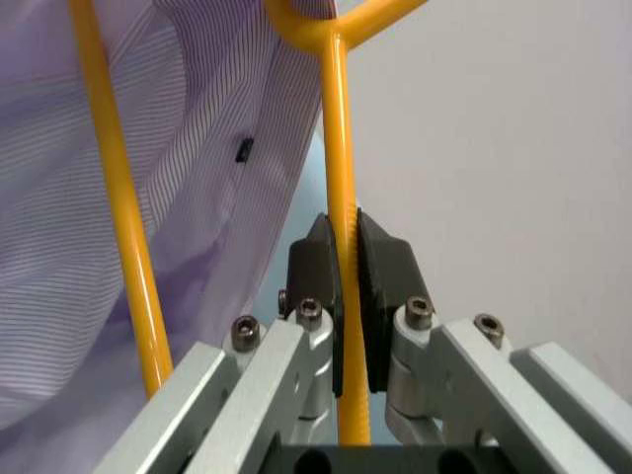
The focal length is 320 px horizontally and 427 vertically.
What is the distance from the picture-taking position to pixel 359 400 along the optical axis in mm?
119

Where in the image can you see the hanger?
(336, 129)

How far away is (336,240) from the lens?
0.398ft

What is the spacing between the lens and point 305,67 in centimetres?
15.0

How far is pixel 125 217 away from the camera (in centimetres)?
13.1

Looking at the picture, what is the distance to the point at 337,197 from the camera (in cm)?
12.5

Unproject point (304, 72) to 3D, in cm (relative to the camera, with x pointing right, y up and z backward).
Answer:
(-0.4, 5.9, -15.2)

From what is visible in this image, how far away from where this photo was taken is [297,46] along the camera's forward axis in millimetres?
143

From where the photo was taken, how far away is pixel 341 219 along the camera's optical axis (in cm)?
12.2

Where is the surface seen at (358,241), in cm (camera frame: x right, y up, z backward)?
(1.7, -0.1, -12.1)

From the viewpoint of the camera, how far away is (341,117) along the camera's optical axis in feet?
0.421

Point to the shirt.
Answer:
[58, 248]
